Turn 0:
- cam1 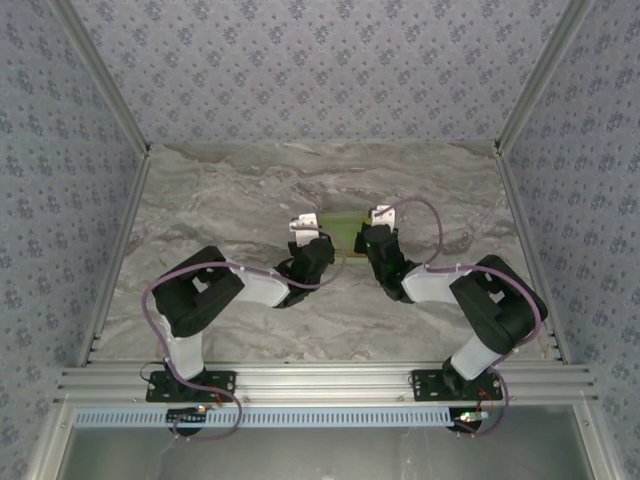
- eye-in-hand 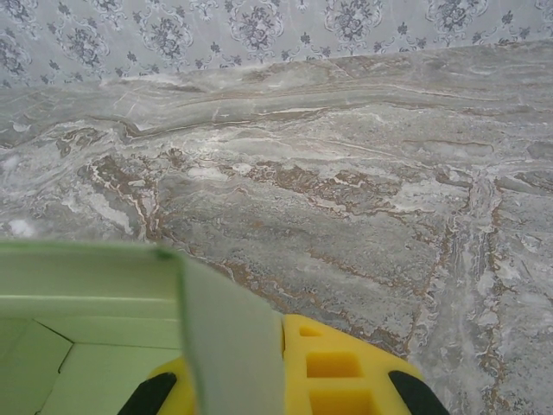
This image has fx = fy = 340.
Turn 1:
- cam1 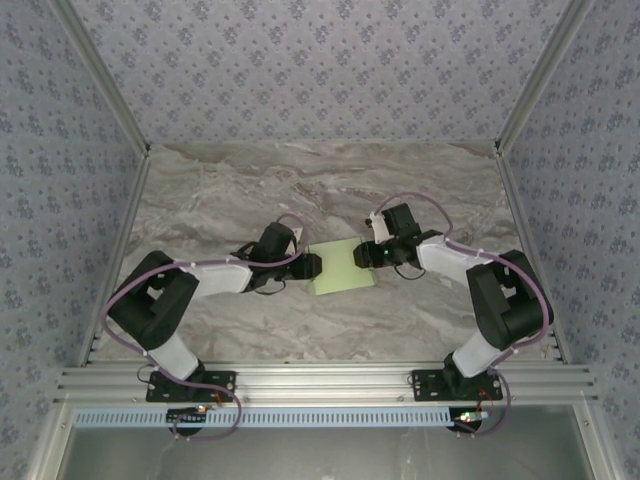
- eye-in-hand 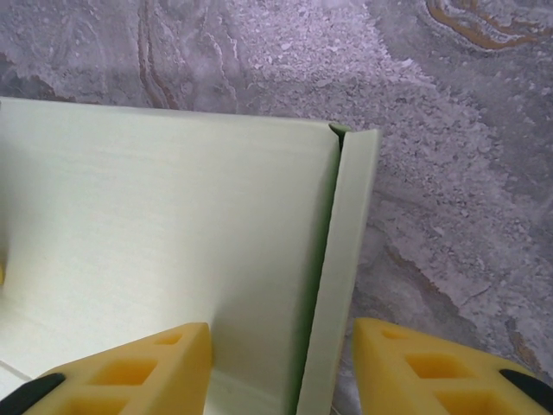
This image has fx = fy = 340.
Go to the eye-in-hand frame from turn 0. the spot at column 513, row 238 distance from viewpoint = 21.2 cm
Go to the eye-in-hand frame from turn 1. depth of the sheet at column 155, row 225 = 10.1 cm
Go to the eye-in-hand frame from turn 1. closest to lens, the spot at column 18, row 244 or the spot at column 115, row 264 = The spot at column 115, row 264
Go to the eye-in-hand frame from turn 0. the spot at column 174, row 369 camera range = 6.6 cm
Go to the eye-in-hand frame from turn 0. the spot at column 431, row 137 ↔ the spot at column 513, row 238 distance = 11.0 cm
